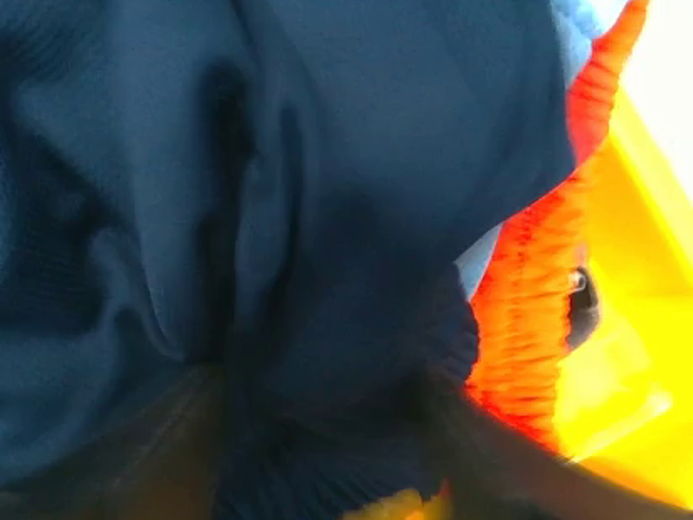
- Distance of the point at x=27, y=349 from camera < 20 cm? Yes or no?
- Yes.
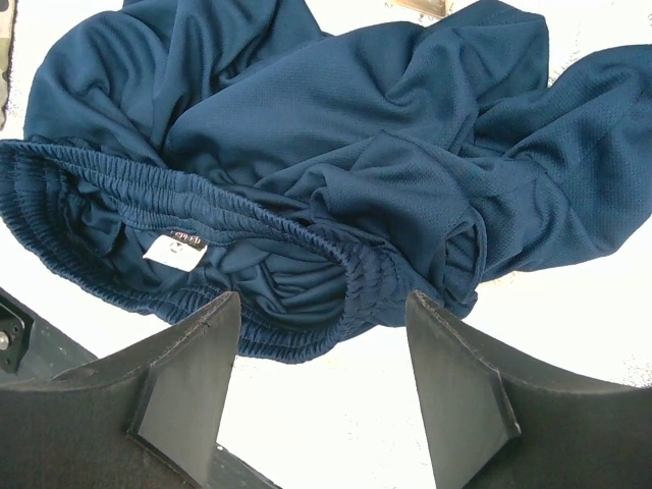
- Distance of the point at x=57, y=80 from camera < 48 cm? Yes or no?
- Yes.
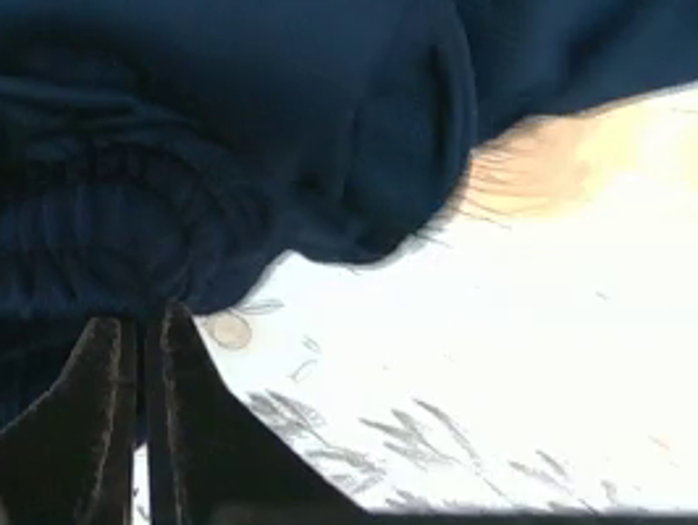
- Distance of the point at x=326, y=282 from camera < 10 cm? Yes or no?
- No.
